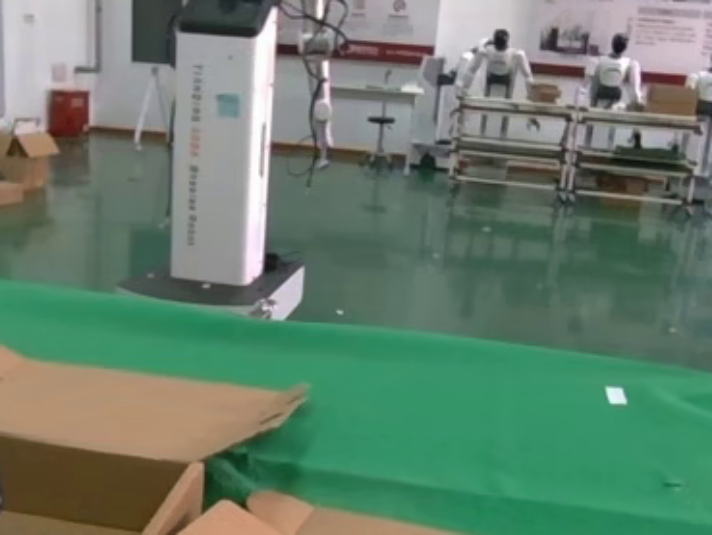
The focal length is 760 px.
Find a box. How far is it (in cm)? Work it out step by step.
Location: (666, 101)
Edges: (646, 97), (694, 102)
Span in the image = √((694 − 646)² + (102 − 97)²) = 48 px
True span ≈ 37.3 cm
Depth = focal length × true span / span in the image = 760 × 37.3 / 48 = 590.6 cm
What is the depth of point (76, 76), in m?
6.957
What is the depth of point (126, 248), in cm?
396.0
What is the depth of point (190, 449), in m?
0.469
